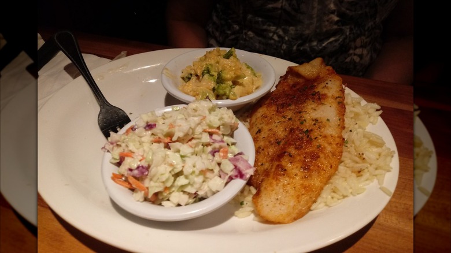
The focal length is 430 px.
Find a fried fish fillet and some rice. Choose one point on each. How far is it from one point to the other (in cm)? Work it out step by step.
Fried fish fillet: pixel (296, 141), depth ≈ 40.1 cm
Rice: pixel (352, 163), depth ≈ 40.9 cm
Gap in the image plane ≈ 5.8 cm
Depth gap = 40.9 - 40.1 = 0.8 cm
Distance = √(gap in the image plane² + depth gap²) = √(5.8² + 0.8²) = 5.9 cm
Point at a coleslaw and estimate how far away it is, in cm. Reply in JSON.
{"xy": [179, 155], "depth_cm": 35.5}
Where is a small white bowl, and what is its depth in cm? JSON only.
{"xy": [177, 211], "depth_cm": 33.7}
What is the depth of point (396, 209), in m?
0.40
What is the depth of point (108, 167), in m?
0.37
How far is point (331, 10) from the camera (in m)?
0.61
